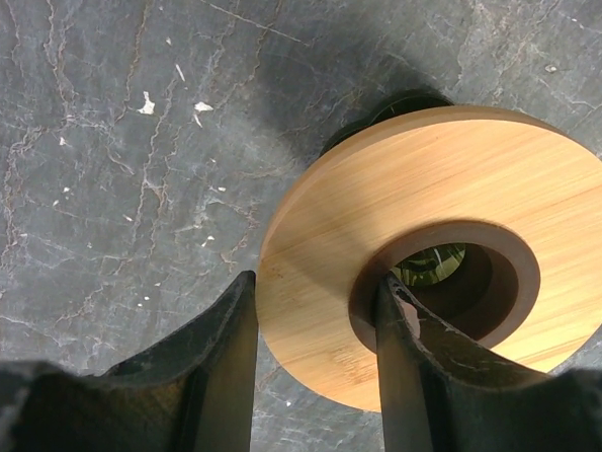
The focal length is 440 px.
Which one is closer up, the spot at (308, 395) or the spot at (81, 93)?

the spot at (81, 93)

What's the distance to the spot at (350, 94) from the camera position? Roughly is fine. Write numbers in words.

twenty centimetres

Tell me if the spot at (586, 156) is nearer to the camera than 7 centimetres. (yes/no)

no

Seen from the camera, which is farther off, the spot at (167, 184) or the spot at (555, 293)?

the spot at (167, 184)

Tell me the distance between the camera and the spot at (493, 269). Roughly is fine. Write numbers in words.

fourteen centimetres

